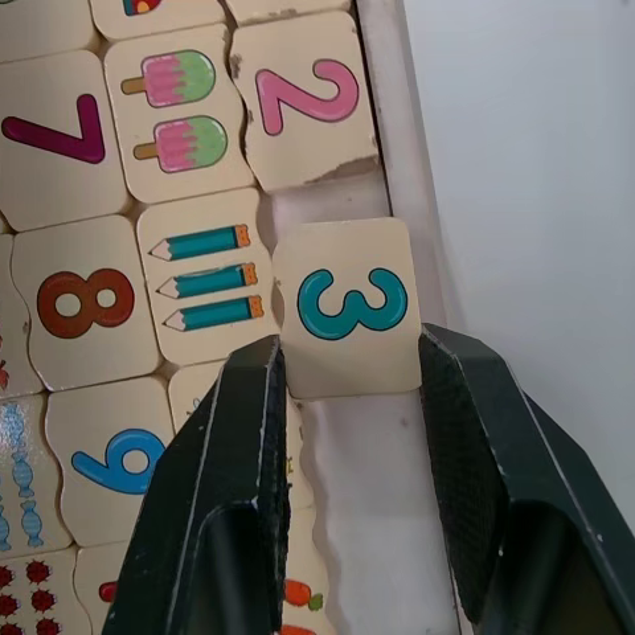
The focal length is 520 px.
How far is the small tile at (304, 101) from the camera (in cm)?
11.2
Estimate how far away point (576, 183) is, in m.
0.115
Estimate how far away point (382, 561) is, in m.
0.121
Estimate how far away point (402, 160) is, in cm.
11.3
